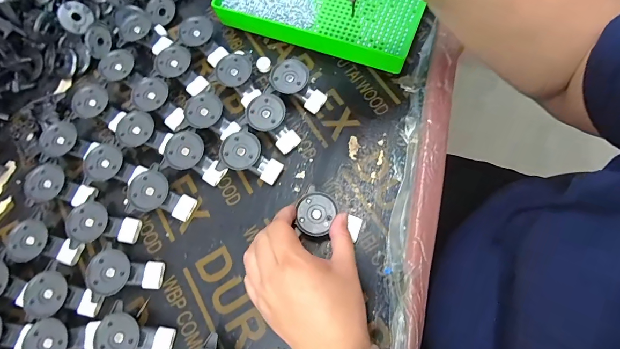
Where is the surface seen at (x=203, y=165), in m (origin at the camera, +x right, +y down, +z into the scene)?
(-0.119, -0.010, 0.365)

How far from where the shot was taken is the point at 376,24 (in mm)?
404

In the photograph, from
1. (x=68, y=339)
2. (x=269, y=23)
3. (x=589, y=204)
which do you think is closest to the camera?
(x=589, y=204)

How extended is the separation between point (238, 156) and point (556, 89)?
1.137 feet

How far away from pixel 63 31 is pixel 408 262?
1.711 ft

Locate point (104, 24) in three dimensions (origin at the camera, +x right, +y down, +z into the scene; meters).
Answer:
(-0.273, -0.198, 0.436)

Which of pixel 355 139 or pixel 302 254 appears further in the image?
pixel 355 139

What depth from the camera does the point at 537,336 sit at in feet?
0.722

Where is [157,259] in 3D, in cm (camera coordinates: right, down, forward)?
(-16.3, 9.1, 35.0)

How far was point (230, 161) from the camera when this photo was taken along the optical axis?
1.155 feet

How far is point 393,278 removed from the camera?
1.067ft

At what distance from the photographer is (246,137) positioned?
358 mm

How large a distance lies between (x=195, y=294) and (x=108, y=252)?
0.096m

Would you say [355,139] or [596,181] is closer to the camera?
[596,181]

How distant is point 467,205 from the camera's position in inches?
17.58

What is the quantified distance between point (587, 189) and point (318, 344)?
222 mm

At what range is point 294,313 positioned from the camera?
10.15 inches

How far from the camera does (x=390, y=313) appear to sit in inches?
12.45

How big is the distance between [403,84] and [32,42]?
1.586 ft

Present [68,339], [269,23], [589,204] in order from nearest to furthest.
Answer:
[589,204]
[68,339]
[269,23]

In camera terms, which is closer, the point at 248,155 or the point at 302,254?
the point at 302,254

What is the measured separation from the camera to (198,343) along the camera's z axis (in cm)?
32.2

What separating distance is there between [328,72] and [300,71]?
44mm
